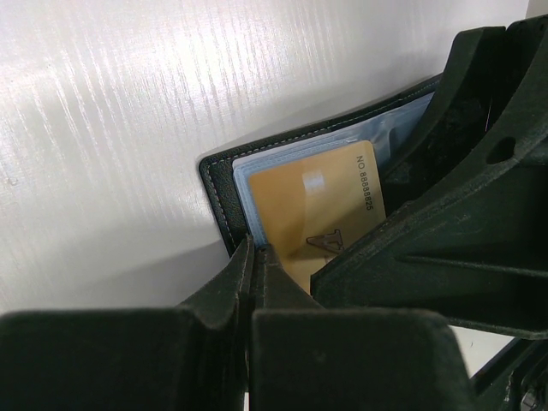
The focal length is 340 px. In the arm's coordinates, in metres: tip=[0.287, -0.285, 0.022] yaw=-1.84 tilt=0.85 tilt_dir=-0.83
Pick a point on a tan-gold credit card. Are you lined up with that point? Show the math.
Tan-gold credit card: pixel (318, 201)
Going straight down, the gripper lands at: (261, 251)
Gap right in the picture ≈ 0.021 m
Gap up in the picture ≈ 0.023 m
Picture right, in the arm's axes = (cos(yaw), sin(yaw)) = (cos(-1.84), sin(-1.84)) = (-0.266, -0.964)
Picture up, in the arm's axes = (-sin(yaw), cos(yaw)) = (0.964, -0.266)
Move = gap right × picture right + gap up × picture up = 0.021 × (-0.266, -0.964) + 0.023 × (0.964, -0.266) = (0.017, -0.026) m
New position = tip + move = (0.287, -0.285) + (0.017, -0.026) = (0.304, -0.311) m
Length of the move = √(0.017² + (-0.026)²) = 0.031 m
Lined up (within 0.02 m)? 0.031 ≥ 0.02, so no
